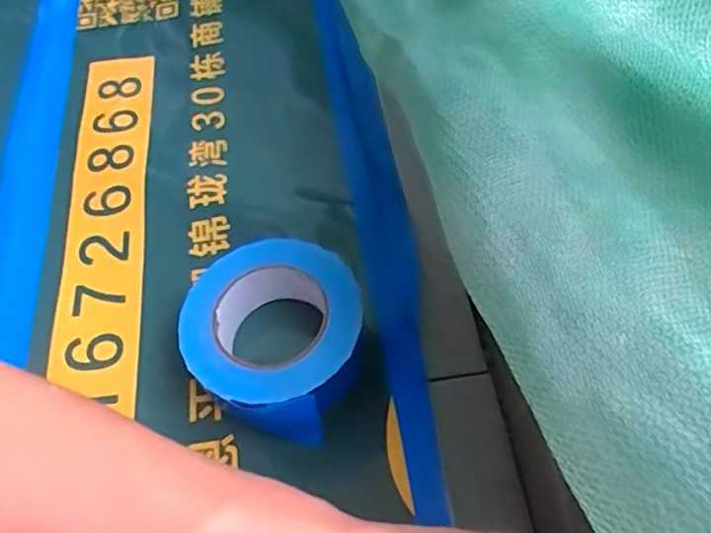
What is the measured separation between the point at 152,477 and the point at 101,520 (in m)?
0.020

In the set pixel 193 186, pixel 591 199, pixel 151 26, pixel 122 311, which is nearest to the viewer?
pixel 591 199

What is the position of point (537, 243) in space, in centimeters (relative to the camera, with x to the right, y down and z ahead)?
(7.0, -0.9, 24.1)

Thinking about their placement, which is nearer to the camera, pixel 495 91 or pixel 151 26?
pixel 495 91

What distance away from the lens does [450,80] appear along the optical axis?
315 millimetres

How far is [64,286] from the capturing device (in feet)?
1.653

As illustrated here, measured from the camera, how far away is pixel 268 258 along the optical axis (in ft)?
1.482

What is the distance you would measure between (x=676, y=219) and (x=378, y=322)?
0.240 meters

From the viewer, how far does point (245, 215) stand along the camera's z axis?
1.754ft

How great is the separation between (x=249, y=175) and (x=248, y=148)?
31mm

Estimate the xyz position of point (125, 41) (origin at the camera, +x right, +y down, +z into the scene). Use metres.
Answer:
(-0.246, -0.241, 0.667)

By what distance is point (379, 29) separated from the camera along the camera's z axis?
0.368m

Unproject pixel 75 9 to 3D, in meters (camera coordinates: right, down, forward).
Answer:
(-0.309, -0.284, 0.688)

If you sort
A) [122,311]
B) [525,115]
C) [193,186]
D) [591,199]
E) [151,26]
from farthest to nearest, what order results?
1. [151,26]
2. [193,186]
3. [122,311]
4. [525,115]
5. [591,199]

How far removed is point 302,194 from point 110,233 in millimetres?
166

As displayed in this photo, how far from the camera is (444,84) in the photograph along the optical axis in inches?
12.33

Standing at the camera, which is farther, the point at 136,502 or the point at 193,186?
the point at 193,186

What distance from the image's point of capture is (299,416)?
1.334 feet

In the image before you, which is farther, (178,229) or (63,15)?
(63,15)

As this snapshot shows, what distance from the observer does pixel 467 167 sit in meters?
0.275

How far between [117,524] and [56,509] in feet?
0.067

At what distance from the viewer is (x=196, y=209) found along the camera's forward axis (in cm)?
53.5

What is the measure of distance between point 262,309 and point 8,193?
0.273 m
